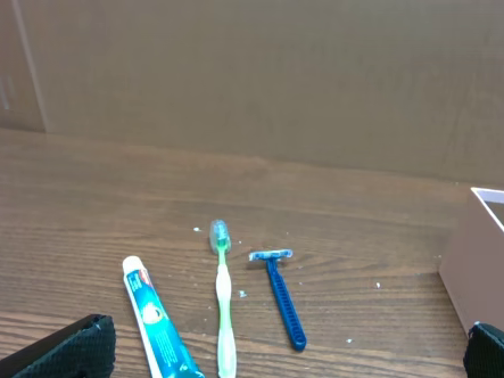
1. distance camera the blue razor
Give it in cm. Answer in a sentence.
The distance from the camera to the blue razor is 37.2 cm.
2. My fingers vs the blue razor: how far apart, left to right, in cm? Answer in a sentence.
The sideways correction needed to align the end effector with the blue razor is 2.0 cm to the left.
